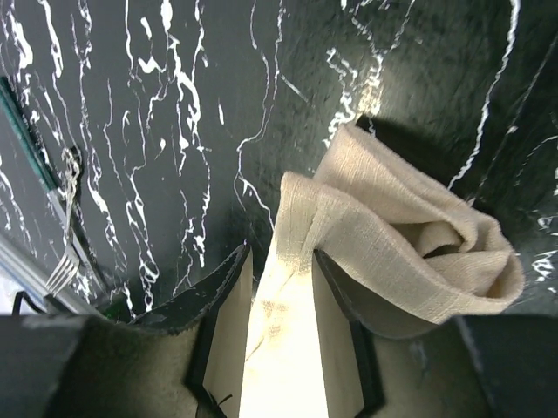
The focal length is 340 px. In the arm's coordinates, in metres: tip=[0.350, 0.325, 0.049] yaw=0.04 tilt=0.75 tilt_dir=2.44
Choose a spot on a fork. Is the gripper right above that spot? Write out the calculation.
Fork: pixel (66, 269)
Spot straight below the gripper: (278, 257)
Offset right in the picture ≈ -0.337 m
Offset up in the picture ≈ -0.139 m
Picture right, in the arm's axes = (cos(yaw), sin(yaw)) = (cos(0.04), sin(0.04)) = (0.999, 0.040)
Picture up, in the arm's axes = (-sin(yaw), cos(yaw)) = (-0.040, 0.999)
Move = offset right * picture right + offset up * picture up = -0.337 * (0.999, 0.040) + (-0.139) * (-0.040, 0.999) = (-0.331, -0.152) m
Target = tip + move = (0.350, 0.325) + (-0.331, -0.152) = (0.019, 0.173) m
Length of the move = sqrt((-0.331)^2 + (-0.152)^2) = 0.364 m
Lined up (within 0.02 m)? 0.364 >= 0.02, so no
